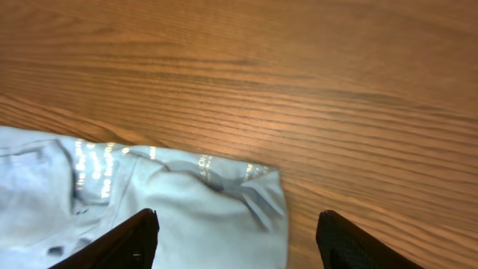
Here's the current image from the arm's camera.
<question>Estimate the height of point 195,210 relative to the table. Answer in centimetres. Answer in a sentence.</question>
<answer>Measured up from the table, point 195,210 is at 2.8 centimeters.</answer>
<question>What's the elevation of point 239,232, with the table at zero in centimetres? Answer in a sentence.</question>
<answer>Measured up from the table, point 239,232 is at 2.7 centimeters.</answer>
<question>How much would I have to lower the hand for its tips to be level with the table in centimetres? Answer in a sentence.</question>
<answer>The tool tip's height over the table is 17.7 centimeters.</answer>
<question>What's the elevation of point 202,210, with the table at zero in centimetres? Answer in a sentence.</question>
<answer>Relative to the table, the height of point 202,210 is 2.8 centimeters.</answer>
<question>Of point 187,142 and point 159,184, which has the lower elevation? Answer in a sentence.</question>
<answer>Of point 187,142 and point 159,184, point 187,142 is lower.</answer>
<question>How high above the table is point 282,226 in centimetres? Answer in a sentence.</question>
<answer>Relative to the table, the height of point 282,226 is 1.7 centimeters.</answer>
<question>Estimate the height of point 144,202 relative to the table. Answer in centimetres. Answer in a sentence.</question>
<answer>Point 144,202 is 2.2 centimeters above the table.</answer>
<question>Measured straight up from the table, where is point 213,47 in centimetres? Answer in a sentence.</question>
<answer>Measured up from the table, point 213,47 is at 0.0 centimeters.</answer>
